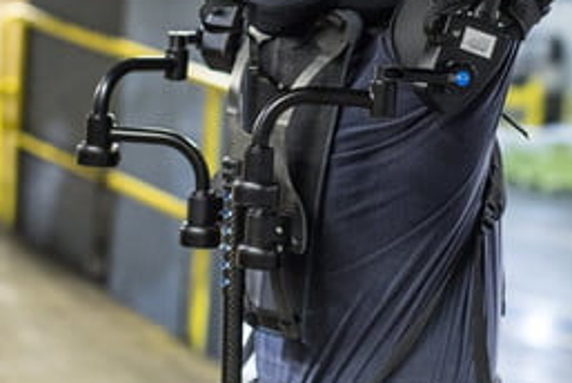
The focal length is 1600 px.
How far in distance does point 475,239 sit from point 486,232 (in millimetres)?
22

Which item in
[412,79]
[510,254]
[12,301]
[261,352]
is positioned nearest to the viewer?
[412,79]

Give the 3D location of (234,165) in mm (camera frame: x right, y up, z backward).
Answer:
(-78, 39, -2467)

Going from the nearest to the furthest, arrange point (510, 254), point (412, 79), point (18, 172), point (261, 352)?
1. point (412, 79)
2. point (261, 352)
3. point (18, 172)
4. point (510, 254)

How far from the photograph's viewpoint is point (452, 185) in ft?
7.65

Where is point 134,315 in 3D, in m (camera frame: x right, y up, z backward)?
(-0.78, -0.64, -8.44)

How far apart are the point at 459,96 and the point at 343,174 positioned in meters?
0.26

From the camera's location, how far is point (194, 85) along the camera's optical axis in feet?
25.9

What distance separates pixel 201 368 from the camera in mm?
7582

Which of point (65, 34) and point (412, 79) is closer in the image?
point (412, 79)

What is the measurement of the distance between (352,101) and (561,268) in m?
10.6

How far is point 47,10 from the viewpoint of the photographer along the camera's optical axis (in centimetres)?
979

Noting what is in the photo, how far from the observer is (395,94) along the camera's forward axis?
216 cm

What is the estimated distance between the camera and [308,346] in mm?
2421

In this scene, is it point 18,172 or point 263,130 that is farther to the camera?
point 18,172

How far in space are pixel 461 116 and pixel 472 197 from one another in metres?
0.16

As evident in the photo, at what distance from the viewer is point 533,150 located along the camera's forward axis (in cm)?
1980

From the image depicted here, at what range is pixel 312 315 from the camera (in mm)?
2408

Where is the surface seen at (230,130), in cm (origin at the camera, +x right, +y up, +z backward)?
(-9, 10, -262)

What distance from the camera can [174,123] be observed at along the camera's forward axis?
816cm

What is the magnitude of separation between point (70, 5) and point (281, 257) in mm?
7281

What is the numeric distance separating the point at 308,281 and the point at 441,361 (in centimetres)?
23

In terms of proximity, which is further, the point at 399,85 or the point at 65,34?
the point at 65,34
